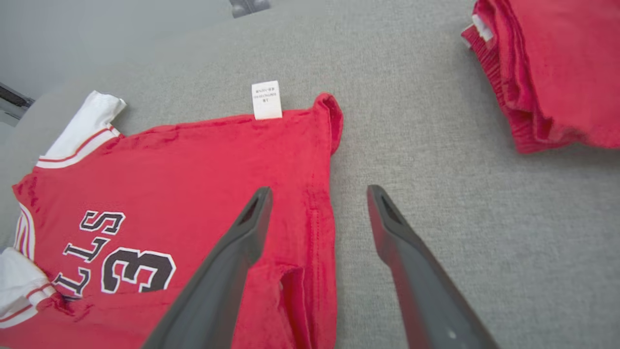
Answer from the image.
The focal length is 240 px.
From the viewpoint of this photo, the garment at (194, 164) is 9.4 in away.
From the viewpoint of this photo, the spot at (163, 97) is 12.0 in away.
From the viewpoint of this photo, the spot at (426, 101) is 7.9 in away.
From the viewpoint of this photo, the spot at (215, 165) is 9.1 in away.
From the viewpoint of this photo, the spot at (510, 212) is 6.0 in away.
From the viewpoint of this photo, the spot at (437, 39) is 8.9 in away.
